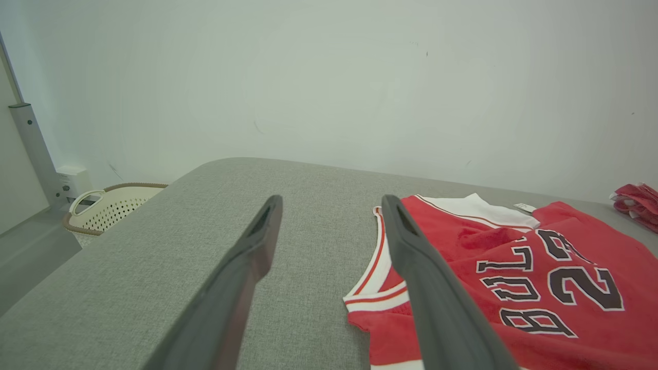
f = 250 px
1. Please identify which of the surface at (x=594, y=337) and the surface at (x=272, y=44) is nearest the camera.
The surface at (x=594, y=337)
2. Camera-to-pale perforated basket at (x=108, y=206) range?
~67.4cm
3. From this vantage point, how far off is the surface at (x=547, y=102)?
~56.1cm
4. How far from the camera would you say the surface at (x=323, y=349) is?
~18.3cm
5. I'd like to know which is nearer the camera: the surface at (x=592, y=109) or the surface at (x=482, y=246).
The surface at (x=482, y=246)
